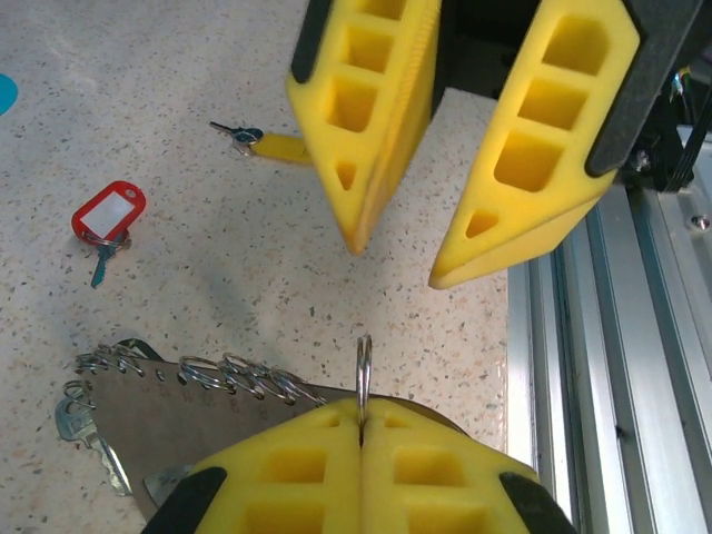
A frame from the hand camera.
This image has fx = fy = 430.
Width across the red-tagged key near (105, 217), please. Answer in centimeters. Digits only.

2.2

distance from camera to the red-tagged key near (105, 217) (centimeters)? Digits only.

23.0

